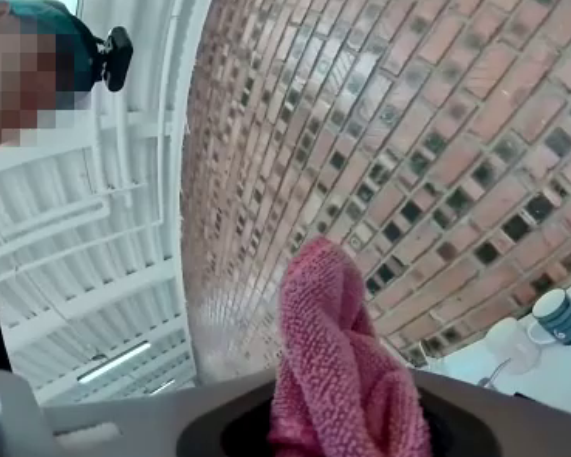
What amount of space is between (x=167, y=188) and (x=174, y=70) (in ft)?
2.932

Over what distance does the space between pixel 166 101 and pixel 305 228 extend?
4.163 feet

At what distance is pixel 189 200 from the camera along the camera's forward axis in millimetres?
1643

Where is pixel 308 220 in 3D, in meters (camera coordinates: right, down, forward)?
(0.075, -0.026, 0.777)

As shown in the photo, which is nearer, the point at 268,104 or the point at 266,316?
the point at 268,104

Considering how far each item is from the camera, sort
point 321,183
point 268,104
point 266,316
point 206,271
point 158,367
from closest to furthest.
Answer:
point 321,183, point 268,104, point 266,316, point 206,271, point 158,367

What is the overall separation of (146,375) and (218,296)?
3.794 meters

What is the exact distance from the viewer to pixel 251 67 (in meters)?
0.810

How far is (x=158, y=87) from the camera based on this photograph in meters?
1.574

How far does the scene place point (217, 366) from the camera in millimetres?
3013

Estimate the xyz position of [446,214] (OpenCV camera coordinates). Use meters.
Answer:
(0.345, -0.036, 0.431)

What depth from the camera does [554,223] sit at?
257mm

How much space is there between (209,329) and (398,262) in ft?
7.787

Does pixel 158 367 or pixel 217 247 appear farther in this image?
pixel 158 367

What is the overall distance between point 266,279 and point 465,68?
1050 millimetres

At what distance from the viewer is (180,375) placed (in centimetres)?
428.5

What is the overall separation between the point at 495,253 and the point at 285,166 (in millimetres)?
668

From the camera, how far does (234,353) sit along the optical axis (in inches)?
80.48

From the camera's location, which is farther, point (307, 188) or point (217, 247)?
point (217, 247)

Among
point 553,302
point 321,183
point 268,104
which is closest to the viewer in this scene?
point 553,302

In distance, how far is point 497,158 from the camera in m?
0.324

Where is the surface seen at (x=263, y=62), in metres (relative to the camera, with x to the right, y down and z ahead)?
(-0.099, -0.576, 0.756)

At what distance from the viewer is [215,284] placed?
1.730m
